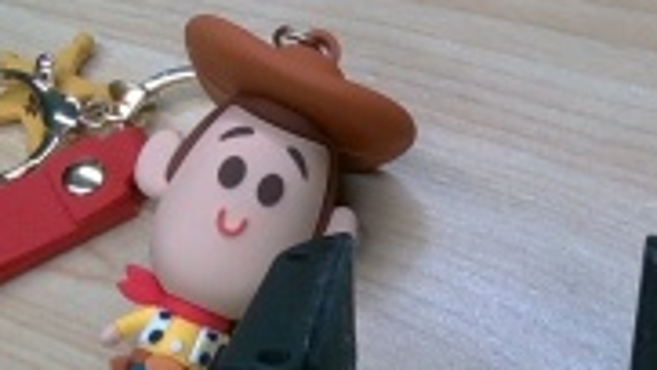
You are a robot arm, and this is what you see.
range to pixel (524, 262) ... 133 millimeters
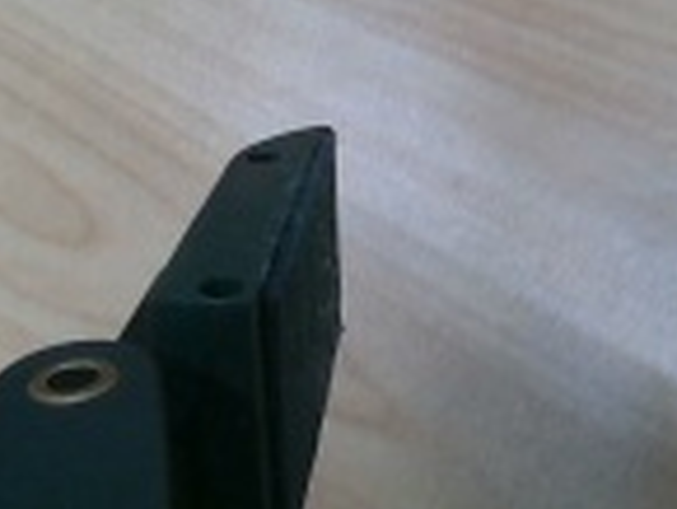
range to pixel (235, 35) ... 152 millimeters
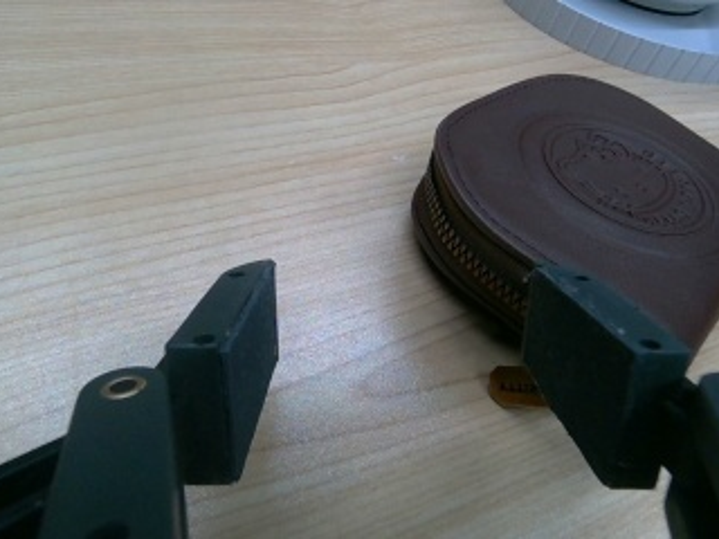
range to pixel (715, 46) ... 239 millimeters
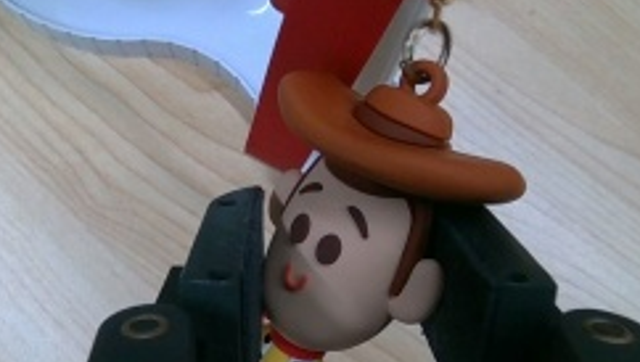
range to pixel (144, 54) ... 237 millimeters
